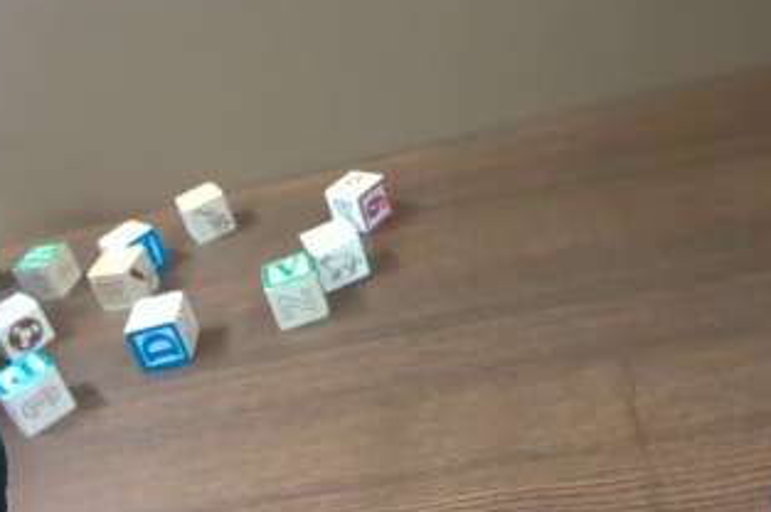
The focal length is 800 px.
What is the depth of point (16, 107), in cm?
62.4
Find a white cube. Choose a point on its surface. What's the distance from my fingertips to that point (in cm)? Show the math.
Where the fingertips would meet: pixel (389, 471), depth ≈ 9.5 cm
White cube: pixel (30, 387), depth ≈ 42.2 cm
Forward = object depth − fingertip depth = 42.2 − 9.5 = 32.7 cm
Right of the fingertips ≈ -19.1 cm
Down from the fingertips ≈ 7.7 cm
Distance = √(forward² + right² + down²) = √(32.7² + (-19.1)² + 7.7²) = 38.6 cm
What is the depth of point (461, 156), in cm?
60.2
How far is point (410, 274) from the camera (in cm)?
47.6
